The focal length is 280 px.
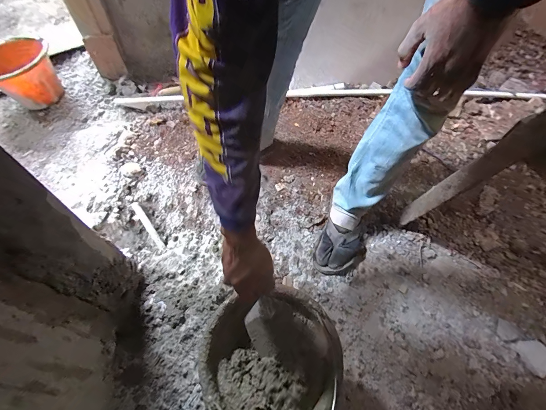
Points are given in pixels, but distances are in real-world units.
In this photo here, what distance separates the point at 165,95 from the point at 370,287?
3.169ft

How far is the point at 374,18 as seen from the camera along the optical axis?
100.3 cm

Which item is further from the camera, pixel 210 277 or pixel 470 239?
pixel 470 239

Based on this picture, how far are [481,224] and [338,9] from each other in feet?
2.804

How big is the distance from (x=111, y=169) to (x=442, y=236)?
1033mm

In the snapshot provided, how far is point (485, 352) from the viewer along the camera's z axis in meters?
0.671

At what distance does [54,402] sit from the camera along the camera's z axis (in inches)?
15.40

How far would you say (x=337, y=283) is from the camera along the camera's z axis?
0.727 metres

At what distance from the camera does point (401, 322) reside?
0.692 meters

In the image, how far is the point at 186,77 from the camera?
30.7 cm

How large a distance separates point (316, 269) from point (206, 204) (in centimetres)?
37.2

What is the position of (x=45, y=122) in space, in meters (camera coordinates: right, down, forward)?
(-0.809, -0.292, 0.995)

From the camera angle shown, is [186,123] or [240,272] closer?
[240,272]

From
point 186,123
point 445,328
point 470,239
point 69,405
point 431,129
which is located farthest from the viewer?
point 186,123

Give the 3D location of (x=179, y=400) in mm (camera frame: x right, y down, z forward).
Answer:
(-197, 412, 588)

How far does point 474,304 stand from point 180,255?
0.808m

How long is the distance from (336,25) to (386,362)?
41.61 inches

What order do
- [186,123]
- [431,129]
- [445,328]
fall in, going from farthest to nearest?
[186,123] → [445,328] → [431,129]

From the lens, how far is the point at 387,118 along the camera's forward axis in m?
0.567

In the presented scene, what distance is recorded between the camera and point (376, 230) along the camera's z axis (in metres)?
0.829

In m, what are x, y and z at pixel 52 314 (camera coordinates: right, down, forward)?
(-0.329, 0.164, 0.418)

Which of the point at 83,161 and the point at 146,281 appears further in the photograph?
the point at 83,161

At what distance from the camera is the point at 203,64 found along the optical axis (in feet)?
0.956
